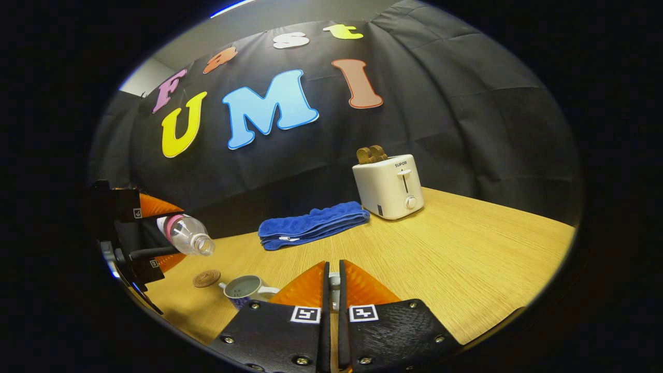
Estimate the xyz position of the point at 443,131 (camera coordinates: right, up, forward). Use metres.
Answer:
(0.466, 0.286, 0.541)

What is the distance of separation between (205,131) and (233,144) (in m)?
0.188

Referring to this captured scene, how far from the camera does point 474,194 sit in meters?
0.513

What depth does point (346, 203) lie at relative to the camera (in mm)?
575

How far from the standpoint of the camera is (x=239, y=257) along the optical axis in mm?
380

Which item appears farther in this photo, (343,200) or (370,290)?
(343,200)

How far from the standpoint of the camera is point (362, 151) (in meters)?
0.480

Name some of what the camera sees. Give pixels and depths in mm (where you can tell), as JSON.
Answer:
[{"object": "bottle", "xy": [186, 235]}, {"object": "folded blue towel", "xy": [311, 224], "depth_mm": 458}, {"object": "table", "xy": [466, 259]}, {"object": "small teapot lid", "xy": [334, 282]}, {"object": "white toaster", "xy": [389, 186], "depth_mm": 371}]

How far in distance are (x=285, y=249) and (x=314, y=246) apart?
8.1cm

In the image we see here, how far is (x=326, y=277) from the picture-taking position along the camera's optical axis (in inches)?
4.11

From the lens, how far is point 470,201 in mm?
325

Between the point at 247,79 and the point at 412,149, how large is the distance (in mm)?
854

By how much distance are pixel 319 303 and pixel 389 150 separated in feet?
2.188

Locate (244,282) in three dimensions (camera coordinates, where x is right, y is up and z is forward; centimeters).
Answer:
(-11.7, -13.6, 16.5)

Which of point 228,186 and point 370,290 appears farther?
point 228,186

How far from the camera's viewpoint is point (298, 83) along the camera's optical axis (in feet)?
1.818

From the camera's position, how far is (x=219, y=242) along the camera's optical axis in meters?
0.548
